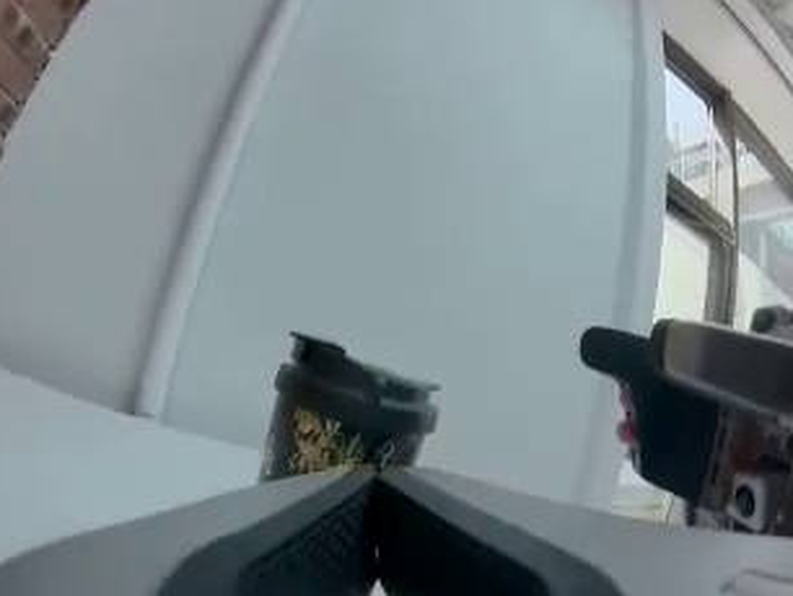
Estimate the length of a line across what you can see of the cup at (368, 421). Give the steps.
Real span ≈ 7.8 cm
Endpoints: (273, 405), (432, 432)
Span in the image = √((432 - 273)² + (432 - 405)²) = 161 px
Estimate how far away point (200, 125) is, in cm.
60.5
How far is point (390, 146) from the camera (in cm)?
69.4
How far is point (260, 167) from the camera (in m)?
0.630
